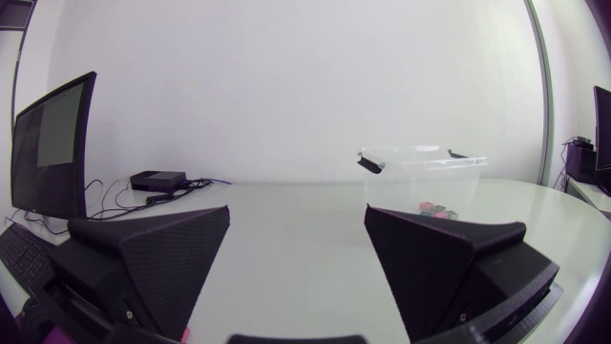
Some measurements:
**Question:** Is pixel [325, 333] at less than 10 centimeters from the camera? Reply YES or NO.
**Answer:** NO

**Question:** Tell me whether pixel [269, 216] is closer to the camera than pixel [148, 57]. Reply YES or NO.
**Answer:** YES

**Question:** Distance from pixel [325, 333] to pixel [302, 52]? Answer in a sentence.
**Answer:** The actual distance between pixel [302, 52] and pixel [325, 333] is close to 80.0 centimeters.

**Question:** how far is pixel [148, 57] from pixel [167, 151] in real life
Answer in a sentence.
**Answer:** distance from pixel [167, 151] to pixel [148, 57] is roughly 46.8 centimeters

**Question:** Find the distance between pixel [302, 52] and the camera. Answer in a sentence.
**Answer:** In camera coordinates, pixel [302, 52] has a depth of 73.0 centimeters.

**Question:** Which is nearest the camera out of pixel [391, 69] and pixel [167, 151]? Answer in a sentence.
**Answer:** Looking at pixel [391, 69] and pixel [167, 151], what sits nearer the lens is pixel [391, 69].

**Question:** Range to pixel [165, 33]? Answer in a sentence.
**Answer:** The photo places pixel [165, 33] at a depth of 74.6 centimeters.

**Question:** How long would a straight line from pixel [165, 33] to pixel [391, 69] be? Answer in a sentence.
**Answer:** As the crow flies, pixel [165, 33] to pixel [391, 69] is 99.0 centimeters.

